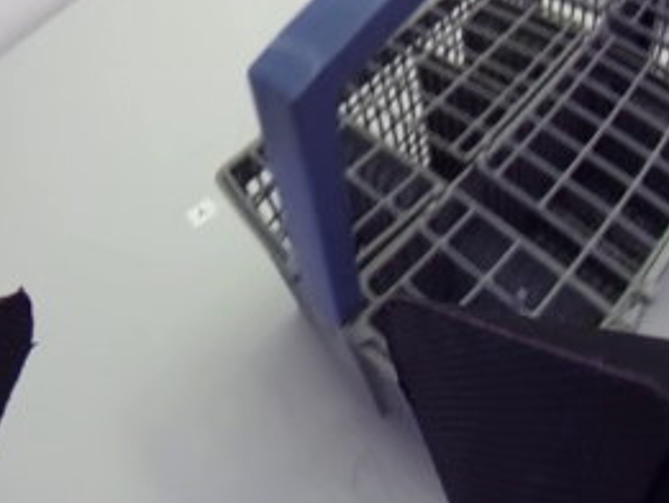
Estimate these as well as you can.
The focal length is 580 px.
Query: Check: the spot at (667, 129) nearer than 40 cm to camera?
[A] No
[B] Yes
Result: B
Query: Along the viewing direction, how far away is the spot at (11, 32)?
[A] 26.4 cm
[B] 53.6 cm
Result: B
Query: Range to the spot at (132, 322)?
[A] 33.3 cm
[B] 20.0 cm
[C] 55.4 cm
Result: A
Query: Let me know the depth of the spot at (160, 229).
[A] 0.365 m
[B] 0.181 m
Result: A
